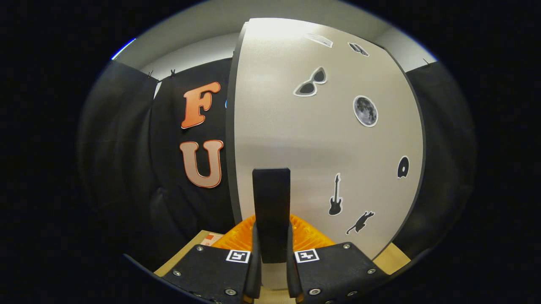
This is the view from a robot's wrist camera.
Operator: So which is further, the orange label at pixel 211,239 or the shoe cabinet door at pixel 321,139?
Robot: The orange label
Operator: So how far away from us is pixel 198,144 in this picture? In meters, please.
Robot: 0.65 meters
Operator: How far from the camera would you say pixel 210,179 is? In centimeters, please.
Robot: 64 centimeters
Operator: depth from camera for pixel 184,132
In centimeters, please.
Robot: 66 centimeters
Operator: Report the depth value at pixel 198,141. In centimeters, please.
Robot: 65 centimeters
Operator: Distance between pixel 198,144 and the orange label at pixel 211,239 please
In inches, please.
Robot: 21 inches
